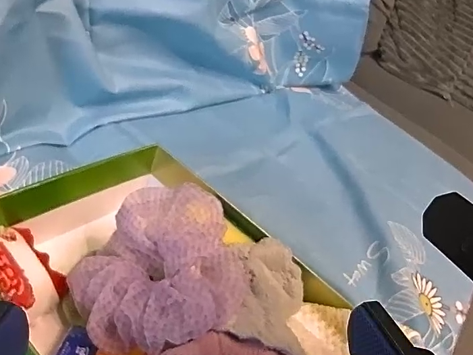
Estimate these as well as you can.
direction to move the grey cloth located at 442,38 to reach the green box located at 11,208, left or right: left
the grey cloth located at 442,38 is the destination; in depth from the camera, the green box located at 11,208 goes farther
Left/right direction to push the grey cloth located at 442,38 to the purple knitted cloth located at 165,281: left.
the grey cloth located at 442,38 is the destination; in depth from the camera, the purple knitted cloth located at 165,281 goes farther
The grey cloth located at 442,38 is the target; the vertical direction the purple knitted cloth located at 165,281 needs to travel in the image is up.
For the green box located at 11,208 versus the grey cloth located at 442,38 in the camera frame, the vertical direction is down.
